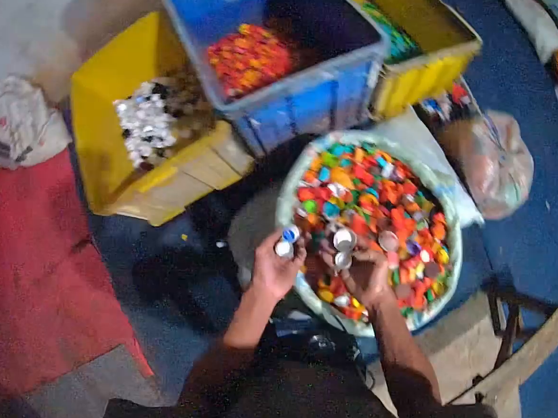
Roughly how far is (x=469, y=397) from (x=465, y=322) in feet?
2.121

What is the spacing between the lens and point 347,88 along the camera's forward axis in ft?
2.179

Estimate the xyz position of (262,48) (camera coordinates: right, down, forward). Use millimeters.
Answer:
(-52, -592, 958)

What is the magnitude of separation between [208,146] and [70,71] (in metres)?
1.238

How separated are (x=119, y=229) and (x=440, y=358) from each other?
1829mm

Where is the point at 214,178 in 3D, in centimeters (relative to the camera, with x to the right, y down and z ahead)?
(-18.8, -8.9, 83.6)

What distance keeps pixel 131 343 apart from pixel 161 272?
487 mm

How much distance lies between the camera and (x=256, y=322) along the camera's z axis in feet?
1.439

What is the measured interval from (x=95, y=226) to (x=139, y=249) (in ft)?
1.210

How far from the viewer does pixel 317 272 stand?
0.620 m

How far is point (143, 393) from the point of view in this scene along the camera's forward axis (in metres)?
1.279

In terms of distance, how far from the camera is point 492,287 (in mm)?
1261

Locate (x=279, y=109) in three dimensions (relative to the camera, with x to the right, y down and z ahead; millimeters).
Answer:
(3, -226, 641)

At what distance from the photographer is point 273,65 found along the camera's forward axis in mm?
948

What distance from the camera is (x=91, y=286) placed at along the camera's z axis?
4.752 ft

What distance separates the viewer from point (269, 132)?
28.02 inches

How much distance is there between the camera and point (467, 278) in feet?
4.284
